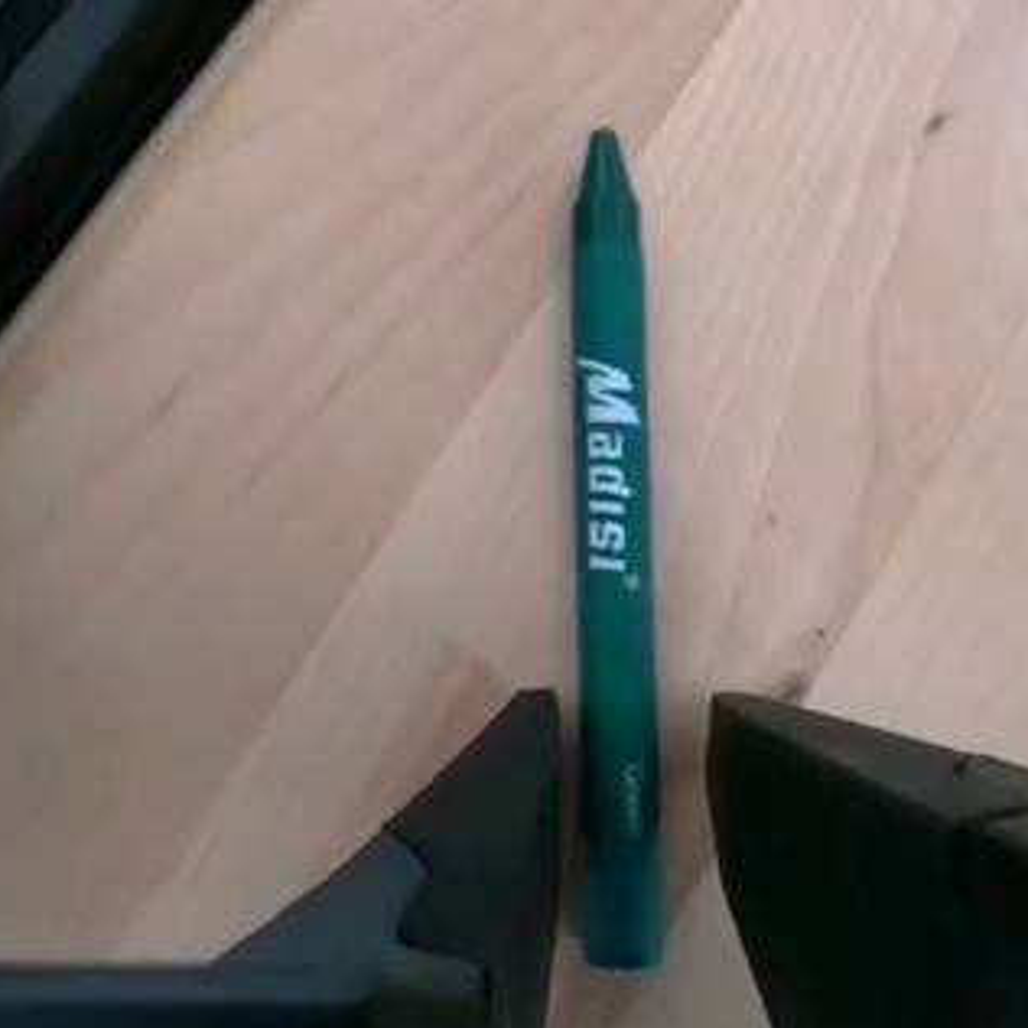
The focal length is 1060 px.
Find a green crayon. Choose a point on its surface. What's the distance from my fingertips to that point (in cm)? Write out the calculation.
Where the fingertips would meet: pixel (642, 762), depth ≈ 10.9 cm
Green crayon: pixel (613, 421), depth ≈ 10.1 cm
Forward = object depth − fingertip depth = 10.1 − 10.9 = -0.8 cm
Right of the fingertips ≈ -0.4 cm
Down from the fingertips ≈ -3.4 cm
Total distance = √(forward² + right² + down²) = √((-0.8)² + (-0.4)² + (-3.4)²) = 3.5 cm
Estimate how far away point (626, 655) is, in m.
0.099
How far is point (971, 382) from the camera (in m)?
0.116
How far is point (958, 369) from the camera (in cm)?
11.7
